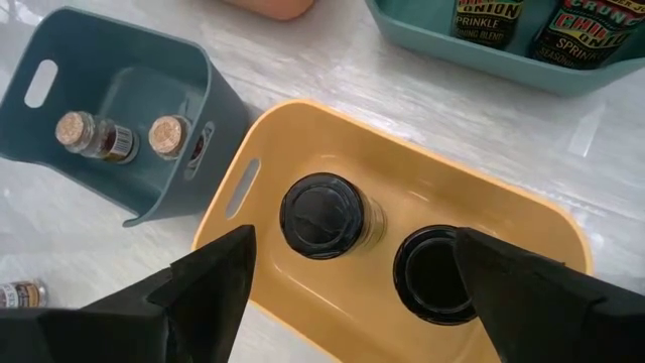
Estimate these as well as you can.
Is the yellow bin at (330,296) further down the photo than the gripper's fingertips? Yes.
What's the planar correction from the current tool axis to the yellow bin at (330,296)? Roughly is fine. Left by 7 millimeters, down by 116 millimeters.
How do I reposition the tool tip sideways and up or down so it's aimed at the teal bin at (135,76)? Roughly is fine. Left by 215 millimeters, up by 40 millimeters.
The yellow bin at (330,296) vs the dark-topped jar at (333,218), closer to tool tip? The dark-topped jar.
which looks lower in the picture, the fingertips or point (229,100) The fingertips.
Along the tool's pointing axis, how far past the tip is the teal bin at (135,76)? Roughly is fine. About 271 millimeters.
